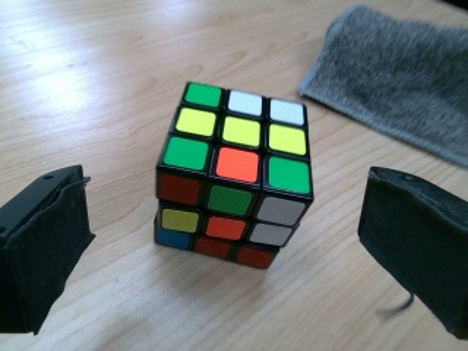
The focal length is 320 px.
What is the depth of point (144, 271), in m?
0.143
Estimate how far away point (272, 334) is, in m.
0.131
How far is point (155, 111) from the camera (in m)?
0.216
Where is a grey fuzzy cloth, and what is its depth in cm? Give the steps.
Position in the image: (405, 75)
Opposite edges: (397, 138), (444, 27)
Apparent span = √((444 − 397)² + (138 − 27)²) = 121 px
Real span ≈ 8.3 cm
Depth = focal length × real span ÷ apparent span = 320 × 8.3 ÷ 121 = 22.0 cm
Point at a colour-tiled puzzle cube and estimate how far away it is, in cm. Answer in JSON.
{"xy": [233, 186], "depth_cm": 9.3}
